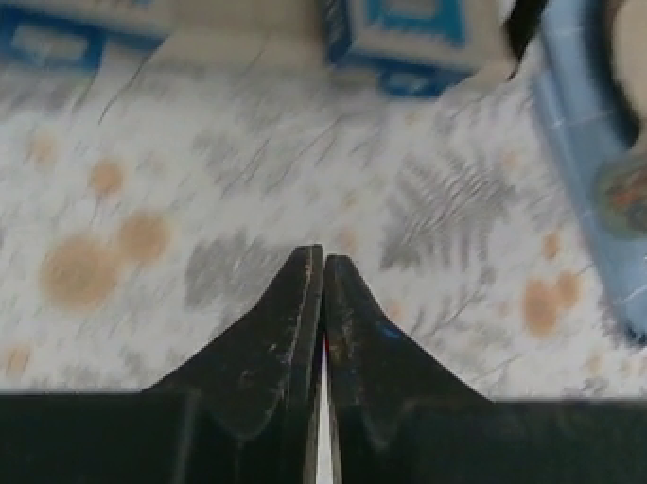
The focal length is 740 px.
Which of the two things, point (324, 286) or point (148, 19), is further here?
point (148, 19)

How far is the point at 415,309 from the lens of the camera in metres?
0.525

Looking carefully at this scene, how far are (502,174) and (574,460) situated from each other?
0.582m

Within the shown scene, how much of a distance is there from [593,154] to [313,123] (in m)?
0.300

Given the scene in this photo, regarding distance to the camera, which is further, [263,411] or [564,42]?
[564,42]

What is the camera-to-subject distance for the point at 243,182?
458 millimetres

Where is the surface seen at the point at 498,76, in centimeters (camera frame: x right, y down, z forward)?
(13.8, -13.1, 57.6)

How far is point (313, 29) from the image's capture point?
0.467m

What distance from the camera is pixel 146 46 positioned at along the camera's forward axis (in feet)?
1.253

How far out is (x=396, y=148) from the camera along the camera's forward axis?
1.748 ft

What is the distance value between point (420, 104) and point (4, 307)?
12.74 inches

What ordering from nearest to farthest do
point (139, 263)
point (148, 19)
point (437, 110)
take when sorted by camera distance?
point (148, 19), point (139, 263), point (437, 110)

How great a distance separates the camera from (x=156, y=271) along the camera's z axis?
1.375 ft

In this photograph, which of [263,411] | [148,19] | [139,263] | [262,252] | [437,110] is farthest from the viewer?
[437,110]

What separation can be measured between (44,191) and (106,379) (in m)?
0.104

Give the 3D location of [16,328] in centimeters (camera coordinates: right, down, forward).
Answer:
(-15.3, 4.2, 37.4)

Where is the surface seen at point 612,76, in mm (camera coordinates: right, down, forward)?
(276, -159, 695)

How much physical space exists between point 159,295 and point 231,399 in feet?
1.152

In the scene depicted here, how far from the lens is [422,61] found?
0.472 metres

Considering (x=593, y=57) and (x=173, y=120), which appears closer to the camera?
(x=173, y=120)

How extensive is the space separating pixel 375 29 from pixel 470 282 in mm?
209

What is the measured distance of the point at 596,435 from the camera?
33 mm

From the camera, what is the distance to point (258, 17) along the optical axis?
0.447m
